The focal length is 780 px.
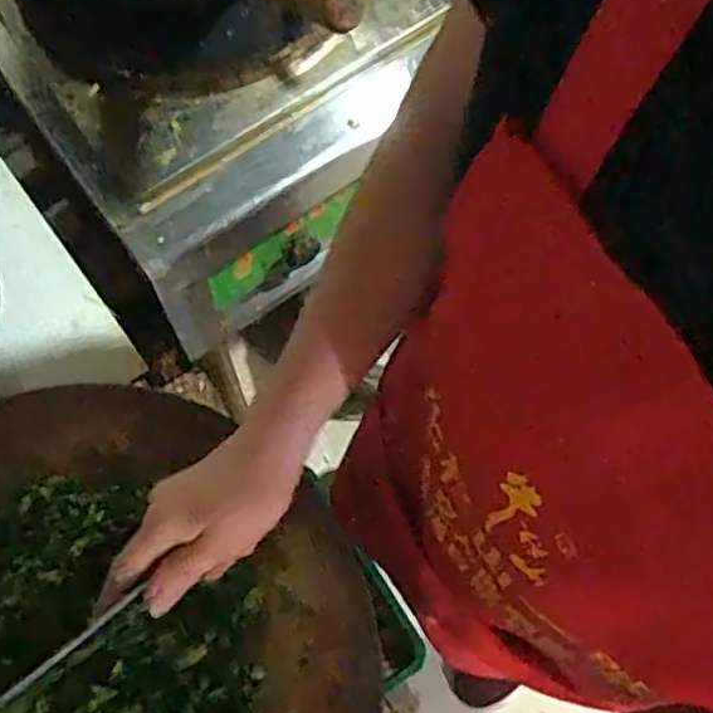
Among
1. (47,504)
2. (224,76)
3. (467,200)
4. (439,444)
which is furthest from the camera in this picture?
(224,76)

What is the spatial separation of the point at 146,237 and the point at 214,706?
41.5cm

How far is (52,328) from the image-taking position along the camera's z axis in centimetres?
73.0

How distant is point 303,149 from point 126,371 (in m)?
0.280

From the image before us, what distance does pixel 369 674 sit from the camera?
1.830 ft

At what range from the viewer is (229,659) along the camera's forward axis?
547 millimetres

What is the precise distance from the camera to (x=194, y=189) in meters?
0.754

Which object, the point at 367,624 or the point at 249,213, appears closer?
the point at 367,624

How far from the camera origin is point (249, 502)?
0.469m

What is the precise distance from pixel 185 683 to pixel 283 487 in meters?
0.171

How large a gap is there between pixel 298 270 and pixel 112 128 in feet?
0.911

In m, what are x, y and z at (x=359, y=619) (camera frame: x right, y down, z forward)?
(0.000, 0.192, 0.579)

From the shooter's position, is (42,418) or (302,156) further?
(302,156)

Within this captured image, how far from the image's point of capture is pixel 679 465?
11.24 inches

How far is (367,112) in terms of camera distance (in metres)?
0.781

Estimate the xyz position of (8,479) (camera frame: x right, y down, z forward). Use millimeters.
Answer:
(-275, 97, 599)

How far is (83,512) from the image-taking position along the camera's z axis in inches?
22.61

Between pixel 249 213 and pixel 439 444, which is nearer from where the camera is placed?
pixel 439 444

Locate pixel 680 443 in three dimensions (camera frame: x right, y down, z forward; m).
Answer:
(0.111, 0.030, 0.283)

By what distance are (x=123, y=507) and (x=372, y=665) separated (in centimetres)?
21.6

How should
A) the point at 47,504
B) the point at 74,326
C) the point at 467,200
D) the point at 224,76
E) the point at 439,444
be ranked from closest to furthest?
the point at 467,200, the point at 439,444, the point at 47,504, the point at 74,326, the point at 224,76

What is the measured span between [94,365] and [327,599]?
0.333 metres

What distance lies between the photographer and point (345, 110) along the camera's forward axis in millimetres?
784
